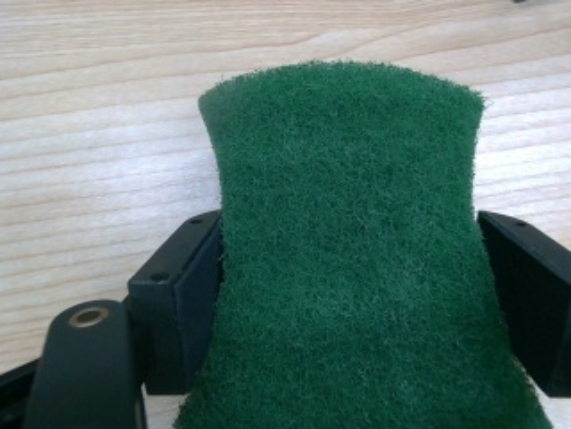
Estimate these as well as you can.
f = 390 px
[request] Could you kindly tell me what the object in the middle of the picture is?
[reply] It looks like a green scouring pad or sponge.
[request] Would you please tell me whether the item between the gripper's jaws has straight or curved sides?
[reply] Curved inward
[request] More than 5 cm between the camera and point <159, 118>? Yes or no?
[reply] Yes
[request] Does the sponge at <348, 161> fall at a range of less than 10 cm from the camera? Yes or no?
[reply] Yes
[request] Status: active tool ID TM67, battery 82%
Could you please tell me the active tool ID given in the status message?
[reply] The active tool ID is TM67.
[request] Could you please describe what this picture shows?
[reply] A green, rough-textured scouring pad sits between the black jaws of a gripper, above a light wood-grain surface.
[request] What is the distance between the camera and point <45, 24>? (Unit: cm)
[reply] 14.2 cm
